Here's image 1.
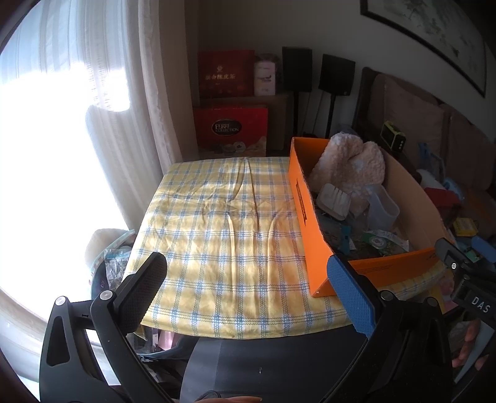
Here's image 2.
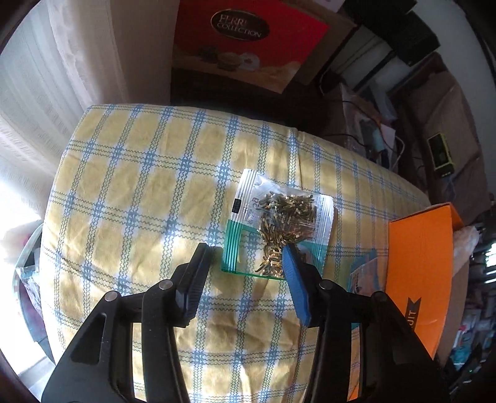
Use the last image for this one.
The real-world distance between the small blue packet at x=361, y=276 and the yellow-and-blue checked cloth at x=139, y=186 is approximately 21.4 cm.
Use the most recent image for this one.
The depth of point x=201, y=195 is 13.3 cm.
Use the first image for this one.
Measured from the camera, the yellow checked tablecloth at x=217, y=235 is 31.2 cm away.
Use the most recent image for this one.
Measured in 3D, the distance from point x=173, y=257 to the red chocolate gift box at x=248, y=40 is 41.5 cm.
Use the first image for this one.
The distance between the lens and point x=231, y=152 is 80.3 cm.
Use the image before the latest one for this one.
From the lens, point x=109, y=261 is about 41.3 cm away.
